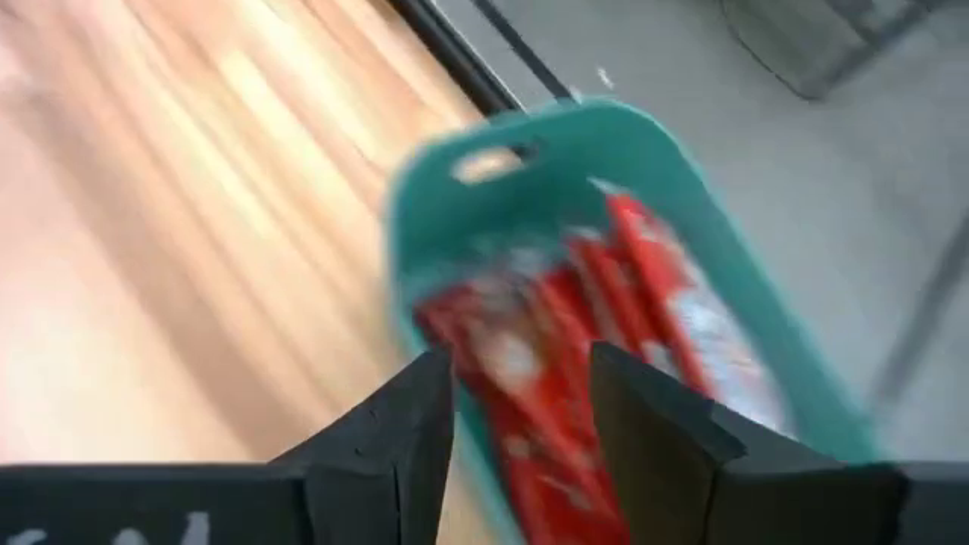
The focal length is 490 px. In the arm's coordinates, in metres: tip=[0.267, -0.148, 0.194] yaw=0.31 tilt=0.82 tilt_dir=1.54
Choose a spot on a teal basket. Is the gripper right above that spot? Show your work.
Teal basket: at (453, 212)
Going straight down, the gripper lands at: (383, 433)
Gap right in the picture ≈ 0.027 m
Gap up in the picture ≈ 0.132 m
Picture right, in the arm's axes = (cos(yaw), sin(yaw)) = (cos(0.31), sin(0.31)) = (0.952, 0.305)
Picture up, in the arm's axes = (-sin(yaw), cos(yaw)) = (-0.305, 0.952)
Move = gap right * picture right + gap up * picture up = 0.027 * (0.952, 0.305) + 0.132 * (-0.305, 0.952) = (-0.015, 0.134) m
Target = tip + move = (0.267, -0.148) + (-0.015, 0.134) = (0.252, -0.014) m
Distance to move = sqrt((-0.015)^2 + 0.134^2) = 0.135 m
Lined up (within 0.02 m)? 0.135 >= 0.02, so no
